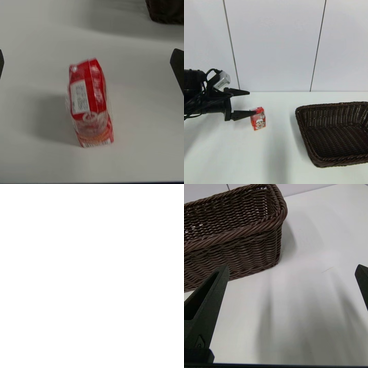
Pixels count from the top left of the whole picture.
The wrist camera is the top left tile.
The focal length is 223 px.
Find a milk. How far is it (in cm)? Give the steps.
Location: (89, 101)
Edges: (69, 106), (107, 100)
Size in pixels = sqrt((107 - 69)**2 + (106 - 100)**2) = 38 px
Actual size ~ 3.0 cm
Depth = focal length * actual size / size in pixels = 223 * 3.0 / 38 = 17.6 cm
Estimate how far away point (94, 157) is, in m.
0.228
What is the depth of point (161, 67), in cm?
27.6
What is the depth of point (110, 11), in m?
0.345
